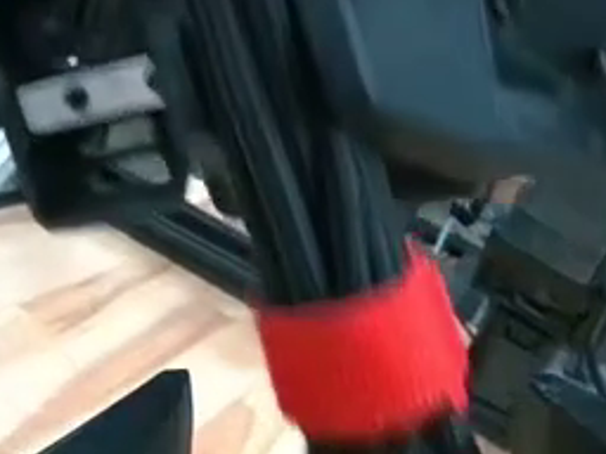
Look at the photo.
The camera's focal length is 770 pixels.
Does the camera see the surface at (280, 5) from a shorter distance than the surface at (538, 15)?
yes
Determine the additional camera distance of the surface at (41, 143) over the surface at (384, 348). In cm, please. Digits only.
9.9
Along the viewing direction, how far away is the surface at (299, 339) (cm)? Digits only.
7.4
If I'm looking through this camera, how far away is the surface at (323, 339) (cm)? Digits only.
7.3
Roughly how far is the surface at (41, 143) from the surface at (323, 339) in the actual scene (cm)? Digits only.
11.9
